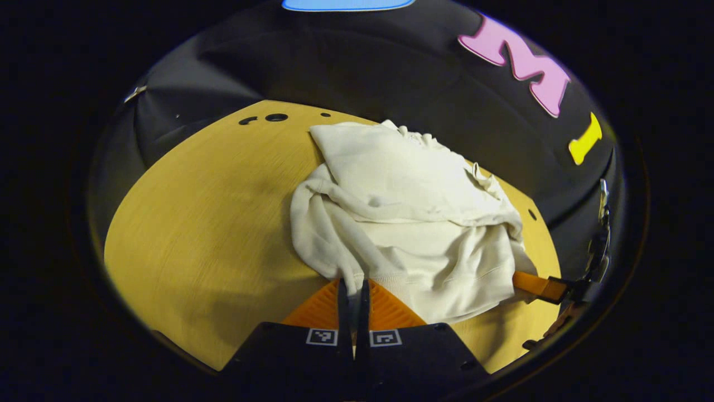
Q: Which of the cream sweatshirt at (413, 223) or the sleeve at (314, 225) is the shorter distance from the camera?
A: sleeve
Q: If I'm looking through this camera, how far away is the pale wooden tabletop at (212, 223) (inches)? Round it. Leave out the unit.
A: 6
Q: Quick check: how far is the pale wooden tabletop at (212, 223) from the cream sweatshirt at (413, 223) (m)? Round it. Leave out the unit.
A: 0.24
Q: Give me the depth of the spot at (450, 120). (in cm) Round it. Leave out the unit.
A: 35
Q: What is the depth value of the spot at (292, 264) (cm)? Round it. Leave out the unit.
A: 15
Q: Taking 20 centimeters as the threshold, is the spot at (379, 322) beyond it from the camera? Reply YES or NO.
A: NO
